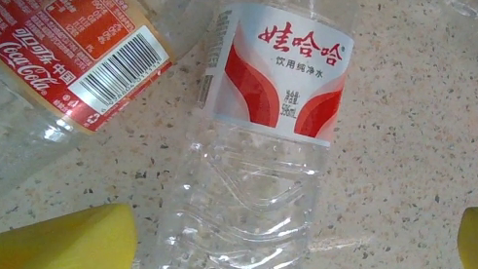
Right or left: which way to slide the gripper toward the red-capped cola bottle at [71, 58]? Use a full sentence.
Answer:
To reach the red-capped cola bottle at [71, 58], the hand has to go left.
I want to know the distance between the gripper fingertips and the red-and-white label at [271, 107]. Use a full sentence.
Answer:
From the fingertips, the distance to the red-and-white label at [271, 107] comes to 6.3 cm.
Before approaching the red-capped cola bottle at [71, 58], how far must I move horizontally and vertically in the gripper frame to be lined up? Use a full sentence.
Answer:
In the end effector's frame, pointing the fingers straight at the red-capped cola bottle at [71, 58] calls for a shift of 7.6 cm to the left and 2.4 cm up.
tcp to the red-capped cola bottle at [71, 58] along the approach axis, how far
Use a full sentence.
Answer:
Counting only the direction the gripper points, the red-capped cola bottle at [71, 58] is ahead of the jaw tips by 4.8 cm.
